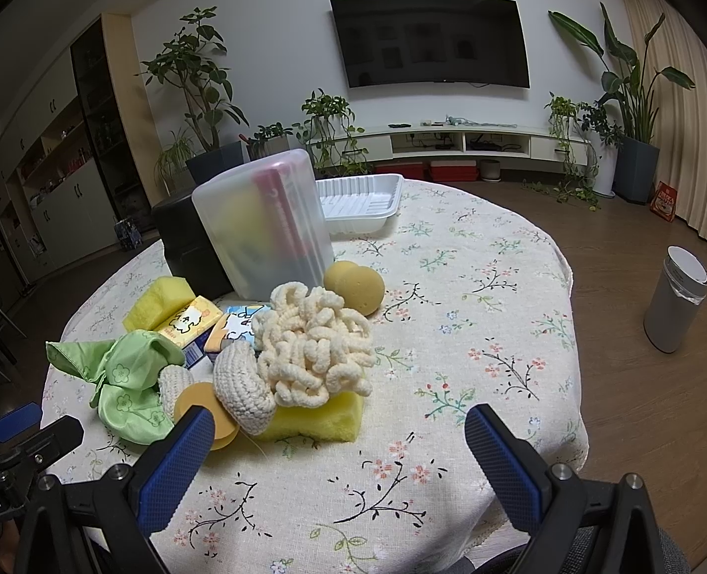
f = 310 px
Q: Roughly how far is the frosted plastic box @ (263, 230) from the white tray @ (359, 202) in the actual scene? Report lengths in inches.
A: 10.3 in
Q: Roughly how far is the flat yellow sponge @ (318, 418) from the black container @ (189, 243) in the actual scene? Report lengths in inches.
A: 9.0 in
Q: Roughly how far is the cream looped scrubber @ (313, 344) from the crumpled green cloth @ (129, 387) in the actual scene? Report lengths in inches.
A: 5.6 in
